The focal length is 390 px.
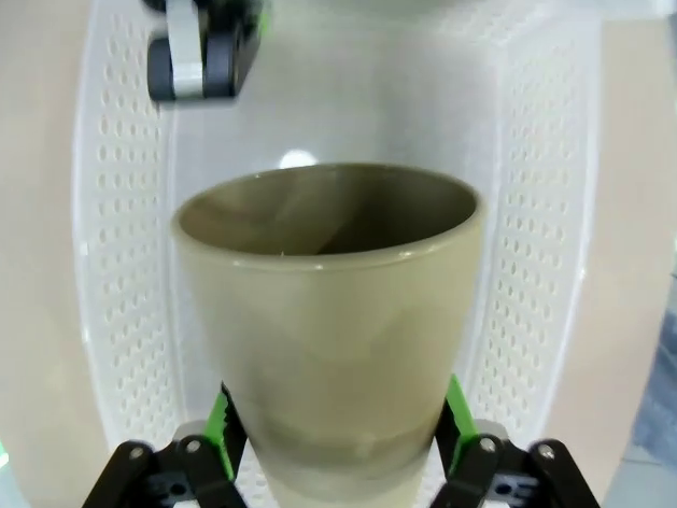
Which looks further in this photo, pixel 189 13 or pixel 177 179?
pixel 177 179

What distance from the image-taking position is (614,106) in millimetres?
189

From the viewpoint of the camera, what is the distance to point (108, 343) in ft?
0.526

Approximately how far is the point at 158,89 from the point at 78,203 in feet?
0.231

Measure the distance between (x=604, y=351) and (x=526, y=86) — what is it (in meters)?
0.184

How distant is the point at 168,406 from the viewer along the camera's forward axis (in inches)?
8.59

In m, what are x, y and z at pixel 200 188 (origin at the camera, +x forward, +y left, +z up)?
(0.202, 0.075, 0.036)

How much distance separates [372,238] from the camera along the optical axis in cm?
13.2

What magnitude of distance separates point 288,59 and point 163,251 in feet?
0.410

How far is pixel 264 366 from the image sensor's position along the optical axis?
0.263 ft

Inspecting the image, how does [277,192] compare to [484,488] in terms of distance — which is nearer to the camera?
[484,488]

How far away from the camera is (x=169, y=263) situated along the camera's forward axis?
211 mm

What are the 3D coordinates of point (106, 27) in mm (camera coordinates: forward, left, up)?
(126, 99, 98)

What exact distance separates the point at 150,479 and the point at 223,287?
2.25 inches

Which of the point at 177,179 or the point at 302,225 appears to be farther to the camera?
the point at 177,179

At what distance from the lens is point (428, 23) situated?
181mm

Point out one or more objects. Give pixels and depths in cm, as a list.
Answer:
- brown cup [330, 321]: 7.0 cm
- basket floor [315, 104]: 19.3 cm

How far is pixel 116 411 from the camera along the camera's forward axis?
0.541ft
